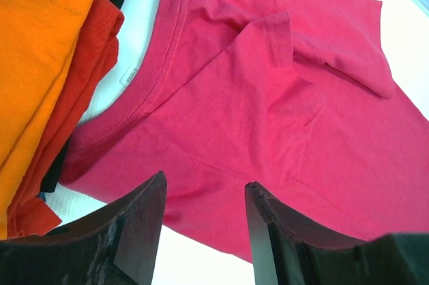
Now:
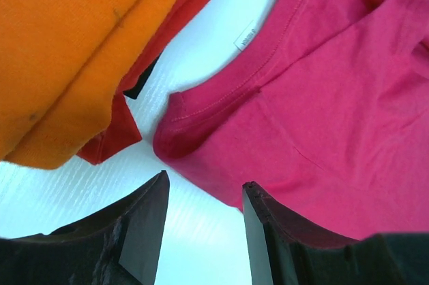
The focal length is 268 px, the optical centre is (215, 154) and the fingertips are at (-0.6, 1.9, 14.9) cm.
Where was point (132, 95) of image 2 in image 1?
[49, 188]
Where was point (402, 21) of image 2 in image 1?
[269, 41]
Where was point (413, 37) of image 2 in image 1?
[284, 51]
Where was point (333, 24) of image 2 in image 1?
[207, 52]
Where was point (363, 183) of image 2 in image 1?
[278, 181]
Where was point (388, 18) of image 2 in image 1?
[252, 41]
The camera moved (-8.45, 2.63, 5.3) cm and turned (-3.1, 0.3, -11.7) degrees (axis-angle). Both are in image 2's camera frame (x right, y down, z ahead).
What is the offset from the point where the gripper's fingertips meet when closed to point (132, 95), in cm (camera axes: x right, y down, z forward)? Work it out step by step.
In image 1: (49, 188)
Lens distortion: small
Without the rotation = (49, 188) rotated by (3.1, -0.3, 11.7) degrees = (45, 139)
Parallax in x = 45 - 132 = -87 px
Pixels from centre = 45 - 215 = -170 px
Depth = (focal length * move right - pixels from centre * move ahead) / parallax = (268 * (-8.45) - (-170) * 5.3) / (-87) = (-2264.6 - (-901)) / (-87) = -1363.6 / (-87) = 15.7 cm
Right of the camera = (x - centre x) * depth / focal length = (132 - 215) * 15.7 / 268 = -4.9 cm
Down from the camera = (y - centre y) * depth / focal length = (95 - 154) * 15.7 / 268 = -3.5 cm
Offset = (right, down, depth) - fingertips = (-4.9, -3.5, 15.7) - (-0.6, 1.9, 14.9) = (-4.3, -5.4, 0.8) cm
Between the fingers? no
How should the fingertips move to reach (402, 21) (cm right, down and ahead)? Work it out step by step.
In image 1: (269, 41)
Lens distortion: small
Without the rotation = (269, 41) rotated by (3.1, -0.3, 11.7) degrees = (293, 37)
Parallax in x = 293 - 402 = -109 px
Pixels from centre = 293 - 215 = 78 px
Depth = (focal length * move right - pixels from centre * move ahead) / parallax = (268 * (-8.45) - 78 * 5.3) / (-109) = (-2264.6 - 413.4) / (-109) = -2678 / (-109) = 24.6 cm
Right of the camera ~ 17.5 cm
Down from the camera ~ -12.5 cm
Offset = (right, down, depth) - fingertips = (17.5, -12.5, 24.6) - (-0.6, 1.9, 14.9) = (18.1, -14.4, 9.7) cm
Between the fingers? no
